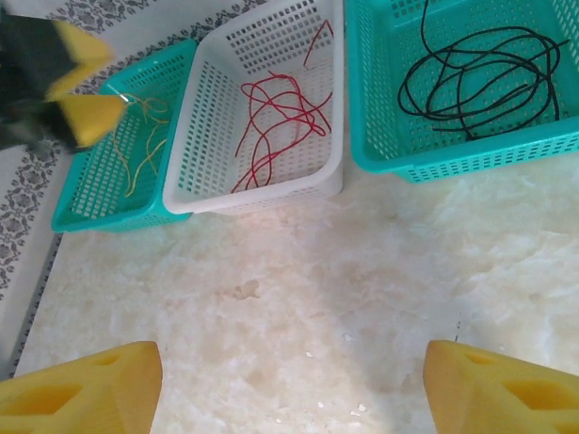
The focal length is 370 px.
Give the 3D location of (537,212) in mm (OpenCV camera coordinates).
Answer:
(256, -5, 378)

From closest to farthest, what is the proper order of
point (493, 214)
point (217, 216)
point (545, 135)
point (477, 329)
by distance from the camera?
point (545, 135), point (477, 329), point (493, 214), point (217, 216)

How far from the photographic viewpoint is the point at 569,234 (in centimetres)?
35.7

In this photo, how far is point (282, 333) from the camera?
461mm

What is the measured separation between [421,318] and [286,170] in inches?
11.10

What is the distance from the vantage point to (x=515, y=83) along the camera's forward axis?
1.443ft

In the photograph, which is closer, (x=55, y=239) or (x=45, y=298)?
(x=45, y=298)

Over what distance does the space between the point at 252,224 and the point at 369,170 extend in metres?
0.236

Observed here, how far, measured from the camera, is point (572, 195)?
0.369 m

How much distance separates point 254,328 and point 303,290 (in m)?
0.083

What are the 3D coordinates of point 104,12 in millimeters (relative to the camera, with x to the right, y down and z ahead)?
(-339, -373, 672)

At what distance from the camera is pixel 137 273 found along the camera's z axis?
0.638 m

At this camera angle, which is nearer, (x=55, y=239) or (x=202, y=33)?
(x=202, y=33)

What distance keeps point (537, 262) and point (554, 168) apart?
0.348 feet

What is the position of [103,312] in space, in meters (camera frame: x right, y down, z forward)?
(-0.326, 0.166, 0.642)

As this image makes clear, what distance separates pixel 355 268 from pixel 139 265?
39.2cm

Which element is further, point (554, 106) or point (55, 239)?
point (55, 239)

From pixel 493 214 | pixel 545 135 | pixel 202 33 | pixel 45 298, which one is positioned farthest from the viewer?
pixel 45 298

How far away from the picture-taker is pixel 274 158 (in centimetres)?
57.8

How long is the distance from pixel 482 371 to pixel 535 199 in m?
0.385

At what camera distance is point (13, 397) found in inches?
2.57

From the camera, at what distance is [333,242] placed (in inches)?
18.87

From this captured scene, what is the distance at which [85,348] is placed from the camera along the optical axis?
0.626 m
